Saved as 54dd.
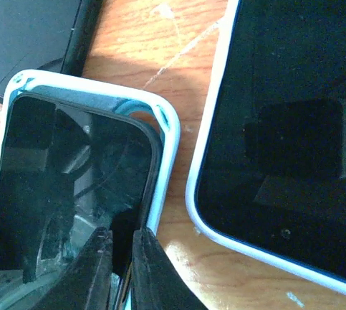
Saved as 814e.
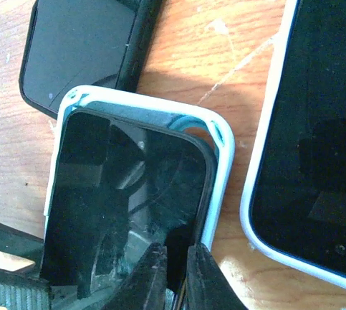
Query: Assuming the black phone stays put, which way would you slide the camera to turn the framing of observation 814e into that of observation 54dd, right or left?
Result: right
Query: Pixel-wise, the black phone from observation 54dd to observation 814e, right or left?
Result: right
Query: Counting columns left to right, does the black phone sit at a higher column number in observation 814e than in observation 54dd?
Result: yes
